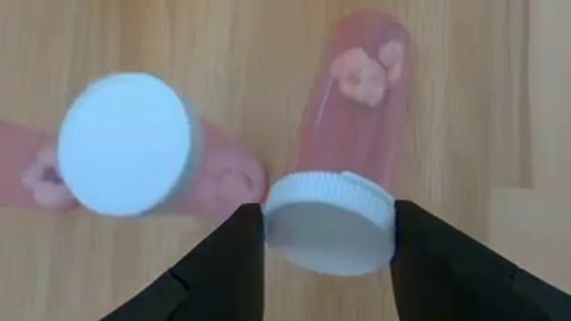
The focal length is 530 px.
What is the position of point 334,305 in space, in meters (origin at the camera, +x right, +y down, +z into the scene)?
(0.013, 0.038, 0.142)

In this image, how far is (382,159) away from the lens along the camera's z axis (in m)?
0.145

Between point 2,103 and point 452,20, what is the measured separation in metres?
0.144

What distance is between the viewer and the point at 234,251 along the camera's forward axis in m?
0.082

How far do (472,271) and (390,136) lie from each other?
0.073 meters

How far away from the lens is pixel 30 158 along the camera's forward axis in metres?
0.144

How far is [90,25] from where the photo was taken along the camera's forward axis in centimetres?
17.0

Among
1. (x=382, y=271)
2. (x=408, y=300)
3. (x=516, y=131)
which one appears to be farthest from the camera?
(x=516, y=131)

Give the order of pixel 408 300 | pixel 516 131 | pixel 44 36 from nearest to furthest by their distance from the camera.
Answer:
pixel 408 300, pixel 44 36, pixel 516 131

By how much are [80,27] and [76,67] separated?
1.4 cm

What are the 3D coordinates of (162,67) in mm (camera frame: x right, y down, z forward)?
(-38, -29, 162)

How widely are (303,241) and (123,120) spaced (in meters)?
0.040

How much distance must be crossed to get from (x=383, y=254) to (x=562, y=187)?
209 mm

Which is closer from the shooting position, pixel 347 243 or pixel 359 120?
pixel 347 243

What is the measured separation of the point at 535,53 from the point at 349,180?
0.228 metres

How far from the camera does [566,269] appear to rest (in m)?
0.264

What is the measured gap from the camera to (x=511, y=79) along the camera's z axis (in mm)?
282

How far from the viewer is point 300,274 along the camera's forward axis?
145mm

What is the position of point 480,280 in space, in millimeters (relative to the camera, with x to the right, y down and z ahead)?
(26, 16, 72)

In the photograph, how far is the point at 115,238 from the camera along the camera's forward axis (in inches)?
6.19

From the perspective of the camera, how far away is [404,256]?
0.305 ft

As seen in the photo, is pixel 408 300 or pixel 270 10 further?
pixel 270 10
